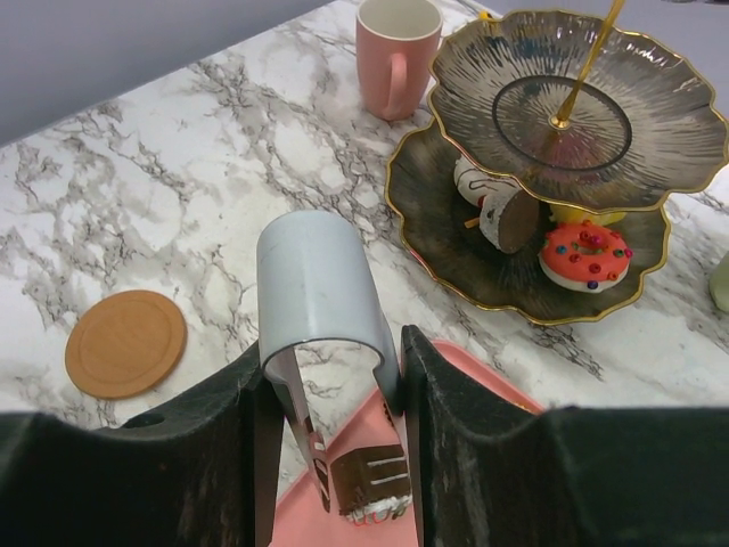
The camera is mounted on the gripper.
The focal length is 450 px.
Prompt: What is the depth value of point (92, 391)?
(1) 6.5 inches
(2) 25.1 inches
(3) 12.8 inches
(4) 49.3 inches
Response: (3)

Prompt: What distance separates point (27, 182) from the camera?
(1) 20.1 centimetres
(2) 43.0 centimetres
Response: (2)

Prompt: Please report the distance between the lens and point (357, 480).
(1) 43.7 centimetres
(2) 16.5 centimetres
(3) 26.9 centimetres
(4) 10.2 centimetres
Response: (3)

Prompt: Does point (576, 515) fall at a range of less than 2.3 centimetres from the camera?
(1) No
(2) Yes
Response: (1)

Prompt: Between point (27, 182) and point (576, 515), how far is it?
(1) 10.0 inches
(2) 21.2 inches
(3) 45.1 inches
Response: (2)

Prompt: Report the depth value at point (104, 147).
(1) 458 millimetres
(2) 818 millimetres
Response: (1)

